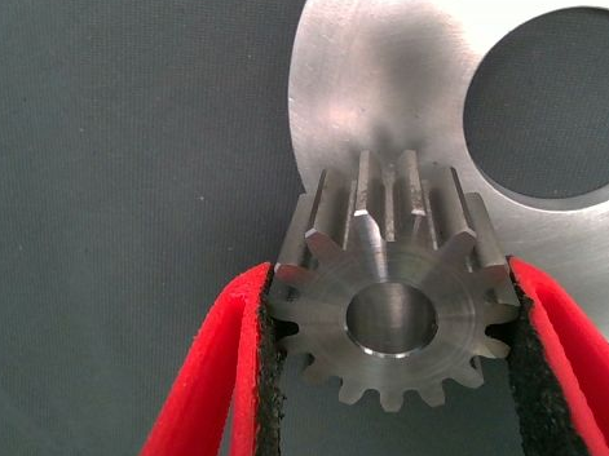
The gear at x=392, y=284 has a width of 0.038 m.
